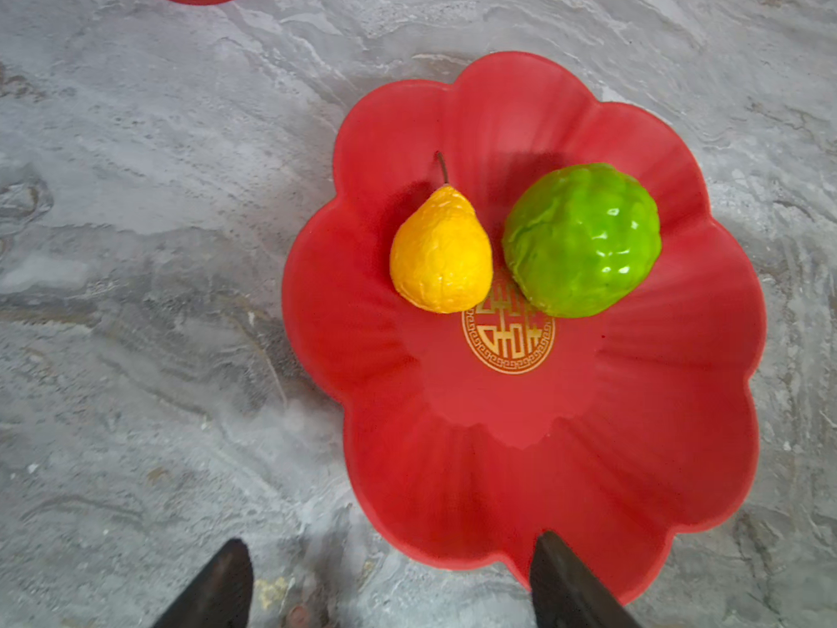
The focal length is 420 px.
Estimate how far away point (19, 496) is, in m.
0.184
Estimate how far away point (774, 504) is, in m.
0.268
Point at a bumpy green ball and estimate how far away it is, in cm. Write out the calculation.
Position in the image: (584, 224)
Edge pixels: (540, 179), (624, 296)
Size in pixels = √((624 − 540)² + (296 − 179)²) = 144 px
Physical size ≈ 6.9 cm
Distance = focal length × physical size / size in pixels = 420 × 6.9 / 144 = 20.1 cm
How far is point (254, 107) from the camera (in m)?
0.245
